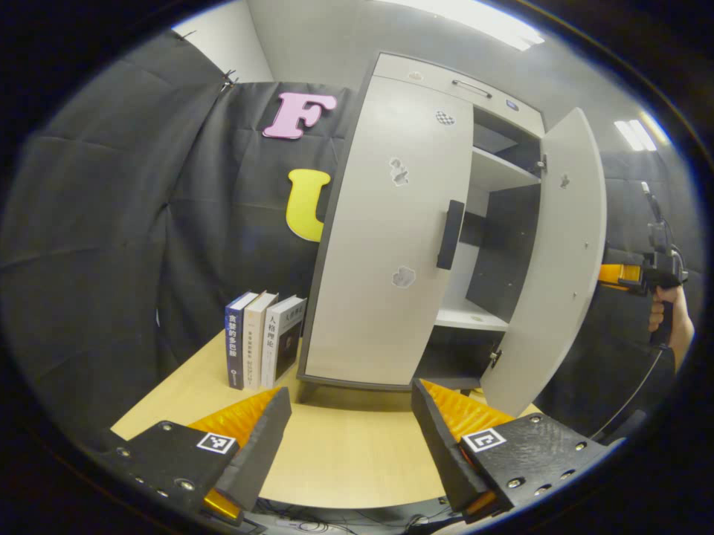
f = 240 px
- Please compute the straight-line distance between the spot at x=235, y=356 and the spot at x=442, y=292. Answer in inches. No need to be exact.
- 22 in
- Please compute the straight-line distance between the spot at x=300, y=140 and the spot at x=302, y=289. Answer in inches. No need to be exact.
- 30 in
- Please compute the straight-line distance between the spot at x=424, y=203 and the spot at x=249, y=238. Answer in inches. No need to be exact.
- 29 in
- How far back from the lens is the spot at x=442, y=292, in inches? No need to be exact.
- 20 in
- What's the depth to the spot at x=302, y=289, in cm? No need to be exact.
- 99 cm
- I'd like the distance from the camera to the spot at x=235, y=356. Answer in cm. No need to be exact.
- 52 cm
